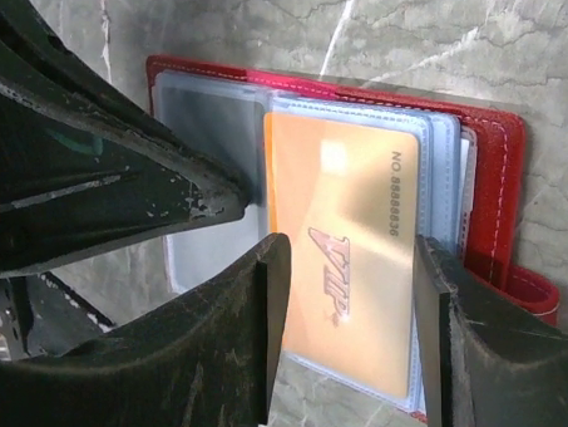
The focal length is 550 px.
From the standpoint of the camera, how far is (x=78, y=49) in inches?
10.67

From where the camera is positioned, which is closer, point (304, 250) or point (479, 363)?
point (479, 363)

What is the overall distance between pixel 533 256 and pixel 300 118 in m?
0.078

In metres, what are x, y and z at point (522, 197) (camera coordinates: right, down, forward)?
(0.061, -0.004, 0.132)

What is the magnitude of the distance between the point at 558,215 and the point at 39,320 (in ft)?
1.271

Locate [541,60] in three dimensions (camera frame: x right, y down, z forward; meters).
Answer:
(0.060, -0.036, 0.118)

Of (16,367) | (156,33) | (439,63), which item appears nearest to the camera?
(16,367)

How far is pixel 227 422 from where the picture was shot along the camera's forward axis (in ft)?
0.304

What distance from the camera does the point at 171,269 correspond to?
268 millimetres

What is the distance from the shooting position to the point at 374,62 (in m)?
0.152

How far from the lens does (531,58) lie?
120mm

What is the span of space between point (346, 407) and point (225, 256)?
0.074m

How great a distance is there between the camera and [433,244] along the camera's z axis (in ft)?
0.429

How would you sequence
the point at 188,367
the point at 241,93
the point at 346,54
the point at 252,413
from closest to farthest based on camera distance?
the point at 188,367 → the point at 252,413 → the point at 346,54 → the point at 241,93

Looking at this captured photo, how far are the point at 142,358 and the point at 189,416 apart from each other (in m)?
0.011

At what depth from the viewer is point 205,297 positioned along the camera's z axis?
104mm

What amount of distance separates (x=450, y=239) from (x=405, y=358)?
0.142ft

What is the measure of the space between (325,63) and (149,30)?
0.093 meters

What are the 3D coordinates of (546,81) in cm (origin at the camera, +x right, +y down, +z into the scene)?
(6.2, -3.1, 11.9)

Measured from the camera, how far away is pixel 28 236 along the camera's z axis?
0.191 meters

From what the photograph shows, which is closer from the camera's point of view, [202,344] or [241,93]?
[202,344]

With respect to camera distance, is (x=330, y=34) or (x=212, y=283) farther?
(x=330, y=34)

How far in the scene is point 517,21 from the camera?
0.120m
